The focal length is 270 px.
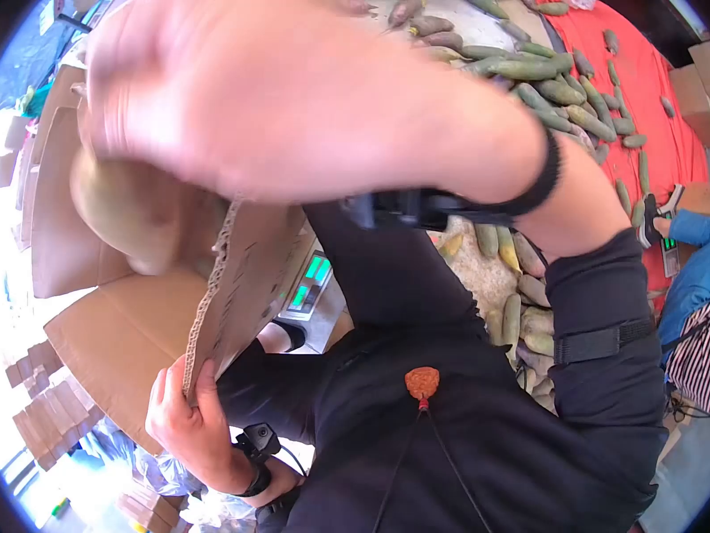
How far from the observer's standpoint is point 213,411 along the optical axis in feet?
0.606

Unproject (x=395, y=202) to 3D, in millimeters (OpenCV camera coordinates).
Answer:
(21, -32, 136)

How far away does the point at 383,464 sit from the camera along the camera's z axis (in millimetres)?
175

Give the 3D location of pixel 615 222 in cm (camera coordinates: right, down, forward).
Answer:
(16.2, -2.8, 11.1)

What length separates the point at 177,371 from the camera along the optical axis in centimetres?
17.5

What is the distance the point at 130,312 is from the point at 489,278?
85.5cm

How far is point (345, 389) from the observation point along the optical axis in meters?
0.322

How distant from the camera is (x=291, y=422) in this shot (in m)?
0.404

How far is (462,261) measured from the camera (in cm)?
71.3

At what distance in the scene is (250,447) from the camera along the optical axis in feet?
0.834

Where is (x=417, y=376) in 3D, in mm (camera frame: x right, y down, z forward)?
(63, 112, 257)

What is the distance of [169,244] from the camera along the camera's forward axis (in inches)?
8.07

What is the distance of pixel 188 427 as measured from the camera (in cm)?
15.7
